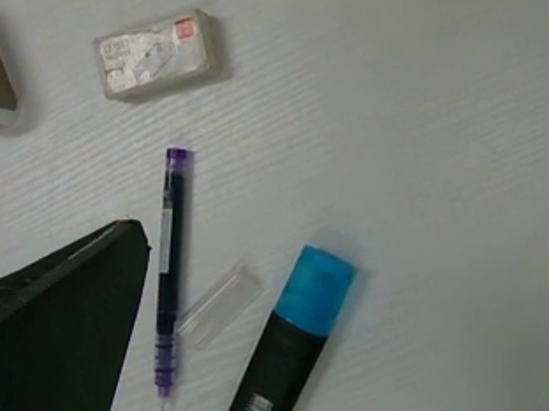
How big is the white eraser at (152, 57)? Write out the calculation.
Real size ≈ 5.5 cm
Endpoints: (100, 73), (210, 40)
Size in pixels = √((210 - 100)² + (73 - 40)²) = 115 px
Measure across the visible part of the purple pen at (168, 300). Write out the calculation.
Real size ≈ 11.5 cm
Endpoints: (161, 397), (179, 148)
Size in pixels = √((179 - 161)² + (397 - 148)²) = 250 px
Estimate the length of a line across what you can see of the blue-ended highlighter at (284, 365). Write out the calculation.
Real size ≈ 2.6 cm
Endpoints: (254, 351), (308, 376)
Size in pixels = √((308 - 254)² + (376 - 351)²) = 60 px
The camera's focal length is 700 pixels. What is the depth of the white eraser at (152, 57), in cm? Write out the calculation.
Distance = focal length · real size / size in pixels = 700 · 5.5 / 115 = 33.5 cm
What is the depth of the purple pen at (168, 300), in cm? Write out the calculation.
Distance = focal length · real size / size in pixels = 700 · 11.5 / 250 = 32.2 cm
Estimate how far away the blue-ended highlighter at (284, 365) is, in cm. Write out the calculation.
Distance = focal length · real size / size in pixels = 700 · 2.6 / 60 = 30.3 cm
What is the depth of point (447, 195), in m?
0.306
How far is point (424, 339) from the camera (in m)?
0.301
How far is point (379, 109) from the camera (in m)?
0.315
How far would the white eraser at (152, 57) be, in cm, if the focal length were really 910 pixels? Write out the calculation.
Distance = focal length · real size / size in pixels = 910 · 5.5 / 115 = 43.5 cm
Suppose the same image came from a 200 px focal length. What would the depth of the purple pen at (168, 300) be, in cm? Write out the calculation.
Distance = focal length · real size / size in pixels = 200 · 11.5 / 250 = 9.2 cm
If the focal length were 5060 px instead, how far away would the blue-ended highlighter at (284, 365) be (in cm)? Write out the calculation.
Distance = focal length · real size / size in pixels = 5060 · 2.6 / 60 = 219.3 cm
